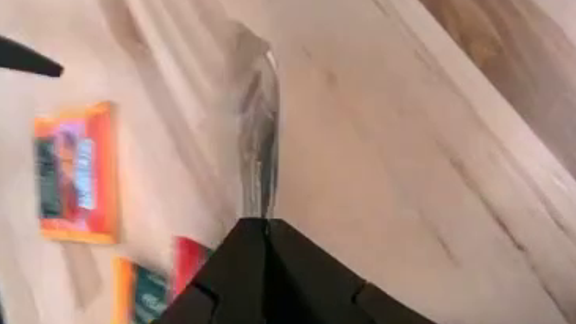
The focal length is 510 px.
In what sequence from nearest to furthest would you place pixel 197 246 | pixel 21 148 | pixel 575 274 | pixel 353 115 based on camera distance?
1. pixel 575 274
2. pixel 353 115
3. pixel 197 246
4. pixel 21 148

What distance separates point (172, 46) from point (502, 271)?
0.438ft

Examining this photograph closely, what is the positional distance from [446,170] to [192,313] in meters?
0.078

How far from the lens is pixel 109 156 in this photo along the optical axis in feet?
0.713

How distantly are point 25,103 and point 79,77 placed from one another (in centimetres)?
6.7

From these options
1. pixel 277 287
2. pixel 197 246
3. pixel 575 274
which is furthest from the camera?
pixel 197 246

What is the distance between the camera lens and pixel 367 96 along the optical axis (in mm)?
136

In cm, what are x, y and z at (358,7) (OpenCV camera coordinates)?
(1.8, -4.1, 13.7)

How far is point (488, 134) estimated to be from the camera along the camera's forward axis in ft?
0.384

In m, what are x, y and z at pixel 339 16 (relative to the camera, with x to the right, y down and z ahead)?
(0.013, -0.040, 0.141)

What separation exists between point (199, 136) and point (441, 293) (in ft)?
0.313

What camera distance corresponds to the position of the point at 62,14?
9.80 inches

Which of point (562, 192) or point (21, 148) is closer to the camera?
point (562, 192)

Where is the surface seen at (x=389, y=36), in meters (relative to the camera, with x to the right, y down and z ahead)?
(0.025, -0.031, 0.131)

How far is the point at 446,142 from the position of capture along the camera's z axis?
12.3 cm

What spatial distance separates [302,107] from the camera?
0.149 meters

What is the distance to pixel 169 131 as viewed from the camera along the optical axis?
0.627 ft

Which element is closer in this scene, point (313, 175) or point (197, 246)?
point (313, 175)

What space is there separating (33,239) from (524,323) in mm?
255

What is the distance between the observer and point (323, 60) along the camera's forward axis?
14.4 cm

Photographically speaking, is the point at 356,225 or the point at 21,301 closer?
the point at 356,225

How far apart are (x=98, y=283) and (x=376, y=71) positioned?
16.6 cm

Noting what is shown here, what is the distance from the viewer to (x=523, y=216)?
113 millimetres
